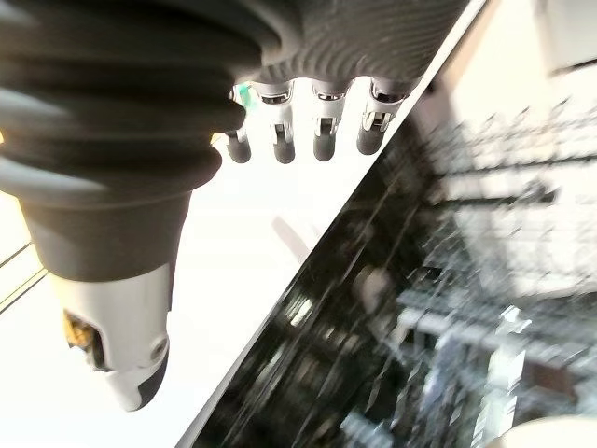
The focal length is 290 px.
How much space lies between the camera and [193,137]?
56 mm

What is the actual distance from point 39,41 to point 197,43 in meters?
0.021

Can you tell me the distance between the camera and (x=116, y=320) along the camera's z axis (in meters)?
0.066

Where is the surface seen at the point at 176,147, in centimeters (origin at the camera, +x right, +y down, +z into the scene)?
(-2.0, -1.7, 5.5)

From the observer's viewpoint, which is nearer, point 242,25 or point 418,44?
point 242,25

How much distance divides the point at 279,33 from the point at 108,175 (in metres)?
0.042

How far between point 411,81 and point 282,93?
5.8 cm

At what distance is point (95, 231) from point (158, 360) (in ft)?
0.143

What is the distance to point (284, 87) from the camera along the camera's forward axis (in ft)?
0.412

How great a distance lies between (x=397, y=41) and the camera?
0.072m

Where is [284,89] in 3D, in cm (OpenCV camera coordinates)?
(0.1, -6.6, 13.0)

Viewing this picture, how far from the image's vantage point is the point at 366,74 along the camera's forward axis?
84mm

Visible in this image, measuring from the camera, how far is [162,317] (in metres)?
0.074

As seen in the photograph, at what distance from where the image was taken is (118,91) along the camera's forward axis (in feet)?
0.146

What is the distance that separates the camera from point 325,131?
16.7 centimetres

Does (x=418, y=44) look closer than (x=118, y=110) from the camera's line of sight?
No

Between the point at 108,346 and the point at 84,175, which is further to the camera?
the point at 108,346

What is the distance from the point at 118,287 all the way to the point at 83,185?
24 millimetres

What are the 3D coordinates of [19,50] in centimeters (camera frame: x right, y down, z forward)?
(-3.4, -2.4, 3.7)

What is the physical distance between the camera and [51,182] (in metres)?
0.046
